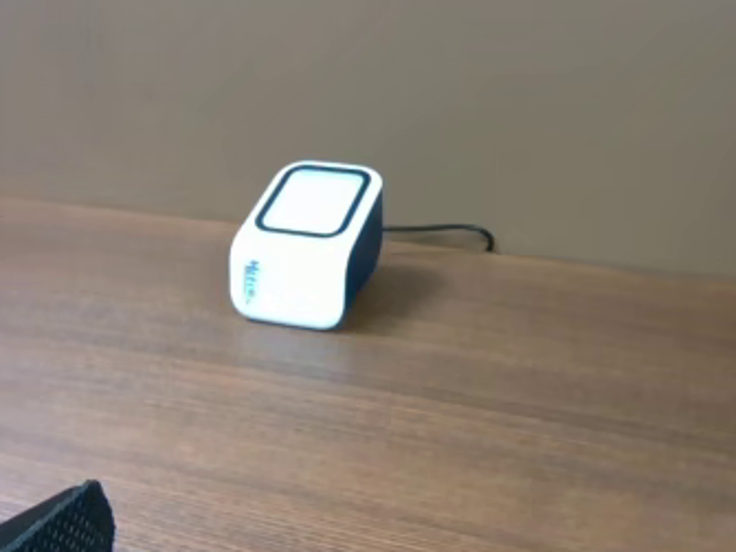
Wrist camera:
Prompt: Could you tell me how far apart pixel (56, 542) and pixel (62, 212) really are?
[A] 154 mm [B] 722 mm [C] 71 mm [D] 334 mm
Response: B

Prompt: Pixel (34, 227) closer than pixel (354, 504)?
[A] Yes [B] No
Response: B

Prompt: Camera-to-pixel (97, 214) range?
[A] 743 mm [B] 1229 mm [C] 450 mm
Response: A

Prompt: What's the depth of pixel (62, 212) in this frame?
[A] 1115 mm [B] 752 mm
Response: B

Prompt: Pixel (693, 531) and pixel (102, 410): which of them is farther from the lens?
[A] pixel (102, 410) [B] pixel (693, 531)
Response: A

